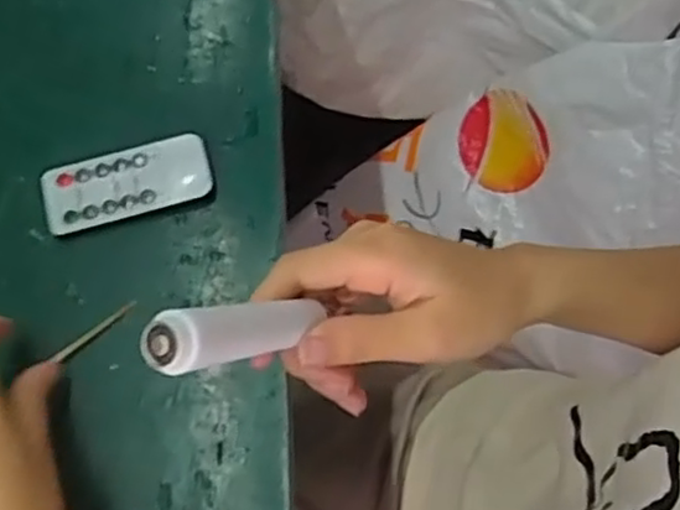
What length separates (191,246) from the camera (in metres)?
0.427

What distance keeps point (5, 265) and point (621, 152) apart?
0.446m

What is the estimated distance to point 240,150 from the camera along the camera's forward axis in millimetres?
443

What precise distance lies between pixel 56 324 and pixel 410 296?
19.3 cm

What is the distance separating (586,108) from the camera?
0.643 metres

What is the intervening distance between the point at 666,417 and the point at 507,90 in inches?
15.80

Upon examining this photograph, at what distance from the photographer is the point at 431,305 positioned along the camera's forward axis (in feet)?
1.066

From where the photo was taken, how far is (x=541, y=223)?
2.316ft

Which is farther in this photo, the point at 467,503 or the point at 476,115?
the point at 476,115

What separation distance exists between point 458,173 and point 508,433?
25.6cm

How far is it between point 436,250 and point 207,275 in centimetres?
13.7

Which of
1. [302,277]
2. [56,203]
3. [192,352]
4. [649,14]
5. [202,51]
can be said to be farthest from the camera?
[649,14]

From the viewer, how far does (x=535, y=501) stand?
53.8cm

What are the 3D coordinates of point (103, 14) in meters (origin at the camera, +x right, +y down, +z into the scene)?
(-0.138, -0.141, 0.486)

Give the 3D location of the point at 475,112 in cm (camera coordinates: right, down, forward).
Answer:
(11.9, -12.6, 72.6)

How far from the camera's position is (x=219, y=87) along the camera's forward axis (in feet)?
1.518

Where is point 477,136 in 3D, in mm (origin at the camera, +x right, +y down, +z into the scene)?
(121, -104, 726)

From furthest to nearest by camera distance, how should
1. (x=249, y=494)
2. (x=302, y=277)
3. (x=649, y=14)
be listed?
(x=649, y=14) → (x=249, y=494) → (x=302, y=277)

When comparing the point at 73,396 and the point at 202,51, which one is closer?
the point at 73,396

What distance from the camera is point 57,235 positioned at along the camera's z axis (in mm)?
428

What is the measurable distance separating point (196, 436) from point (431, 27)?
0.512m

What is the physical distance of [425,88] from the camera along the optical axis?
0.822 metres

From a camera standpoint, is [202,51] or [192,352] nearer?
[192,352]
